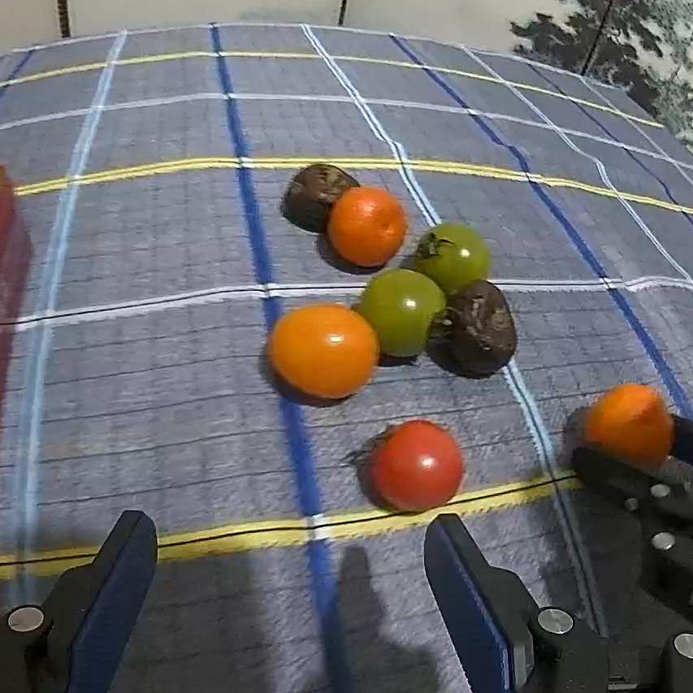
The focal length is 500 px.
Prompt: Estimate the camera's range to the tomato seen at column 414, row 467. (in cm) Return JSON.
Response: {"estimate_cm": 15.4}

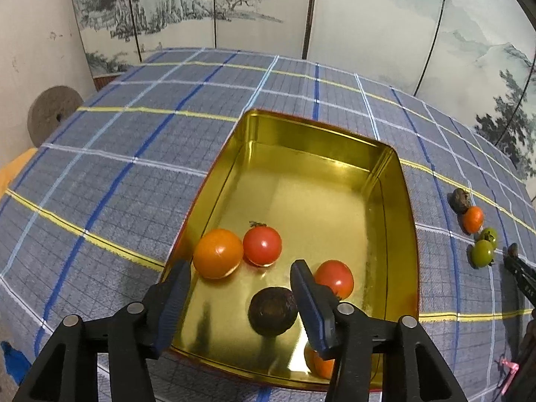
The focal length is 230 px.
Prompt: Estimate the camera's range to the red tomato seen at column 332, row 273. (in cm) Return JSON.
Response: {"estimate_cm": 15.0}

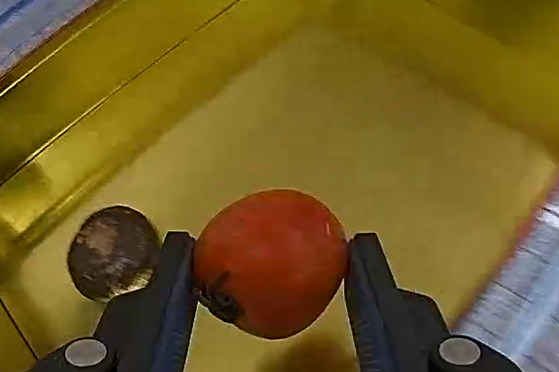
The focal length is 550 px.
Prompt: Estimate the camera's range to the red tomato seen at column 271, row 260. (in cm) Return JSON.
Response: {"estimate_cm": 10.3}

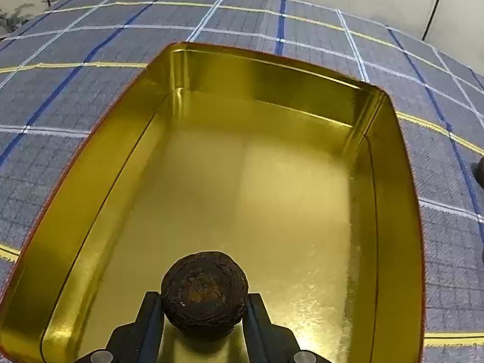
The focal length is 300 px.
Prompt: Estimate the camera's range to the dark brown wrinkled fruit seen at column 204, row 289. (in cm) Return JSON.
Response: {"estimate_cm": 11.0}

